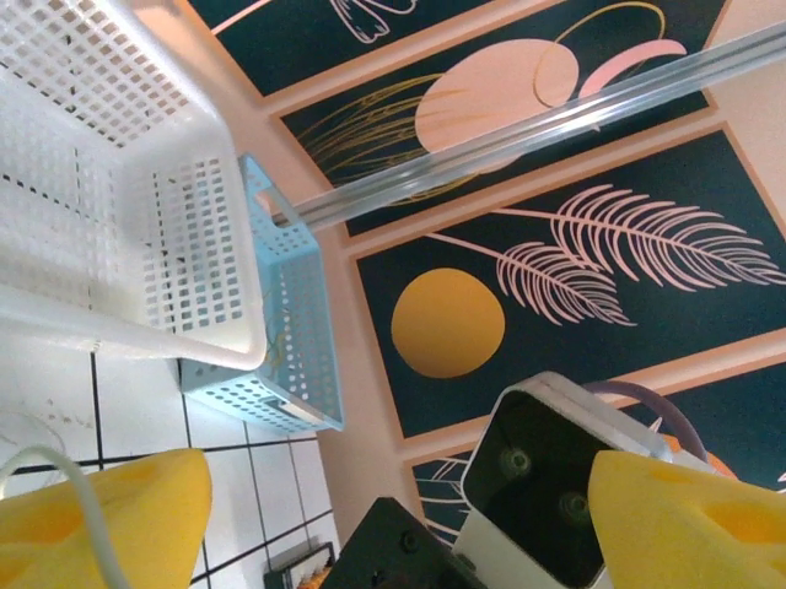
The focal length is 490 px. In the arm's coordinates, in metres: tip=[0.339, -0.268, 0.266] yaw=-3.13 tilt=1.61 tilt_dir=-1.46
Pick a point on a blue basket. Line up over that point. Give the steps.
Blue basket: pixel (290, 395)
Where the gripper would land: left of the picture
Offset right in the picture ≈ 0.139 m
Offset up in the picture ≈ 0.326 m
Picture right, in the arm's axes = (cos(yaw), sin(yaw)) = (cos(-3.13), sin(-3.13)) = (-1.000, -0.012)
Picture up, in the arm's axes = (-sin(yaw), cos(yaw)) = (0.012, -1.000)
Move = offset right × picture right + offset up × picture up = 0.139 × (-1.000, -0.012) + 0.326 × (0.012, -1.000) = (-0.135, -0.328) m
Goal = tip + move = (0.339, -0.268) + (-0.135, -0.328) = (0.204, -0.596) m
Length of the move = √((-0.135)² + (-0.328)²) = 0.355 m
Lined up already (within 0.02 m)? 0.355 ≥ 0.02, so no
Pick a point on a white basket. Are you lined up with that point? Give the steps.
White basket: pixel (127, 248)
Where the gripper would land: left of the picture
Offset right in the picture ≈ -0.043 m, after correcting for the viewing angle (in raw pixels, the point is right of the landing spot)
Offset up in the picture ≈ 0.331 m
Picture right, in the arm's axes = (cos(yaw), sin(yaw)) = (cos(-3.13), sin(-3.13)) = (-1.000, -0.012)
Picture up, in the arm's axes = (-sin(yaw), cos(yaw)) = (0.012, -1.000)
Move = offset right × picture right + offset up × picture up = -0.043 × (-1.000, -0.012) + 0.331 × (0.012, -1.000) = (0.047, -0.330) m
Goal = tip + move = (0.339, -0.268) + (0.047, -0.330) = (0.386, -0.598) m
Length of the move = √(0.047² + (-0.330)²) = 0.333 m
Lined up (within 0.02 m)? 0.333 ≥ 0.02, so no
